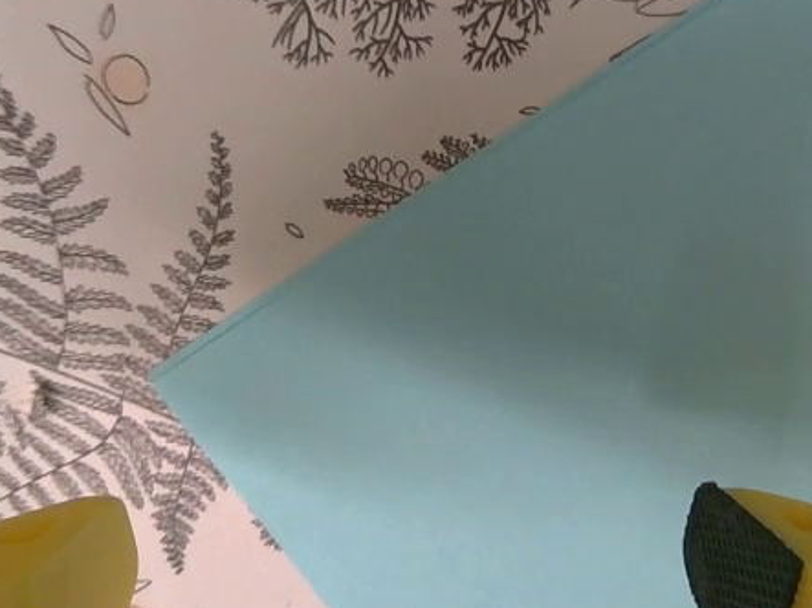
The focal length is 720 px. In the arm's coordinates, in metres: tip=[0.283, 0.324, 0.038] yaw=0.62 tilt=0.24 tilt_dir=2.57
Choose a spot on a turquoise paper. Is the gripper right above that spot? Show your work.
Turquoise paper: pixel (713, 271)
Where the gripper would land: (426, 436)
Gap right in the picture ≈ 0.043 m
Gap up in the picture ≈ 0.028 m
Picture right, in the arm's axes = (cos(yaw), sin(yaw)) = (cos(0.62), sin(0.62)) = (0.814, 0.581)
Picture up, in the arm's axes = (-sin(yaw), cos(yaw)) = (-0.581, 0.814)
Move = gap right · picture right + gap up · picture up = 0.043 · (0.814, 0.581) + 0.028 · (-0.581, 0.814) = (0.019, 0.048) m
Target = tip + move = (0.283, 0.324) + (0.019, 0.048) = (0.302, 0.372) m
Length of the move = √(0.019² + 0.048²) = 0.052 m
Lined up (within 0.02 m)? 0.052 ≥ 0.02, so no
